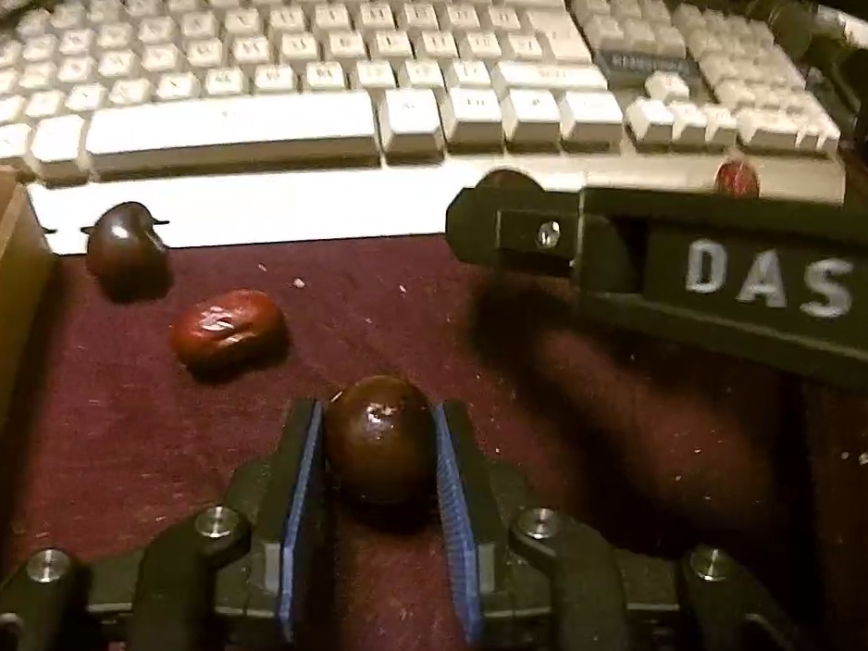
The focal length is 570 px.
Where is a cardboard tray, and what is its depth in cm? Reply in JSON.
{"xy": [6, 280], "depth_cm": 13.6}
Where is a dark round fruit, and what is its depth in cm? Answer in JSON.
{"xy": [378, 437], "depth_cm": 11.1}
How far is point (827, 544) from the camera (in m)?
0.114
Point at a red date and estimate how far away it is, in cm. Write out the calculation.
Location: (229, 331)
Endpoints: (177, 355), (283, 312)
Size in pixels = √((283 - 177)² + (355 - 312)²) = 114 px
True size ≈ 3.1 cm
Distance from the camera = focal length × true size / size in pixels = 570 × 3.1 / 114 = 15.5 cm
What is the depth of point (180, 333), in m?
0.143
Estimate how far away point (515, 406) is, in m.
0.148
